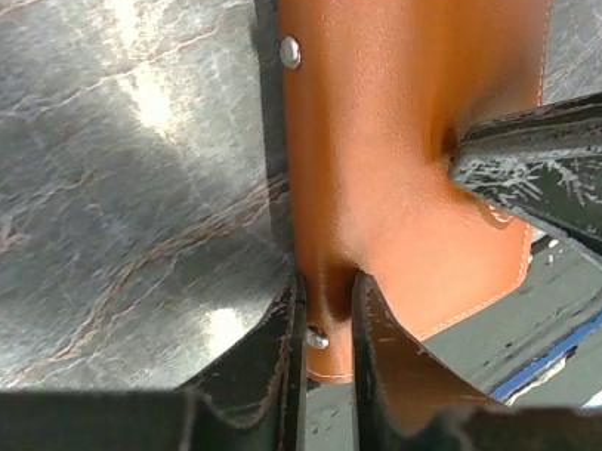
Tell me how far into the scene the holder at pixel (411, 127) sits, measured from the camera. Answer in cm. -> about 13.2 centimetres
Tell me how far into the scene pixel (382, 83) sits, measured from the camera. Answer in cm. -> about 12.3 centimetres
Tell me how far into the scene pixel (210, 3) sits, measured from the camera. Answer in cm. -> about 11.4 centimetres
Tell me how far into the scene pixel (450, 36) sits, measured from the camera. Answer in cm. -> about 12.6 centimetres
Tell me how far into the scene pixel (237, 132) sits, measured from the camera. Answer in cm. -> about 12.8 centimetres
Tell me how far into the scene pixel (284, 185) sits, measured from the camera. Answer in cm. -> about 14.1 centimetres
